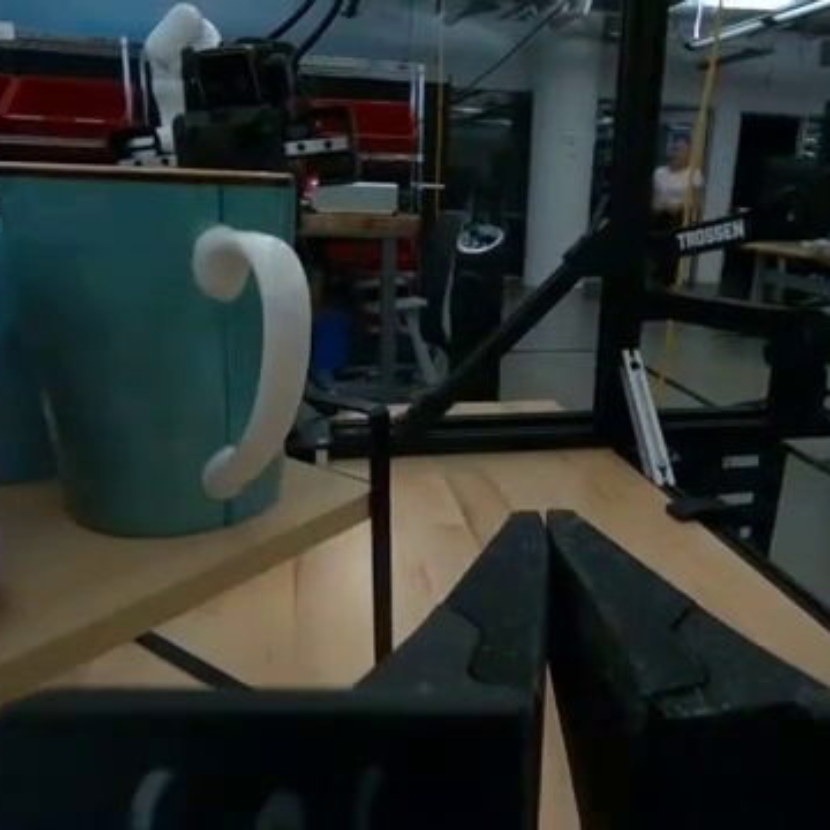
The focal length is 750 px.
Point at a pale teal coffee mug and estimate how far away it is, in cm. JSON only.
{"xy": [155, 268], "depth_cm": 21.6}
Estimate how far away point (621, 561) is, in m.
0.09
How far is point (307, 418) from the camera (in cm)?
78.2
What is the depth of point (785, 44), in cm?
445.0
